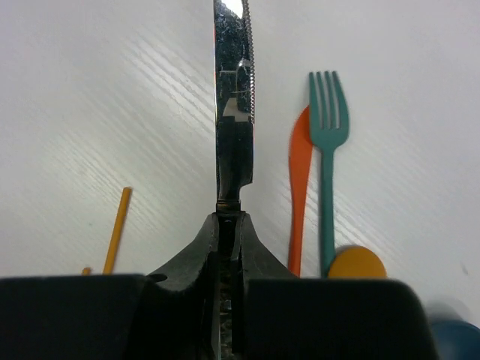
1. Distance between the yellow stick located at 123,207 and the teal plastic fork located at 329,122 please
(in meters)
roughly 0.136 m
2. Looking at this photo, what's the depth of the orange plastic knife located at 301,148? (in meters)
roughly 0.181 m
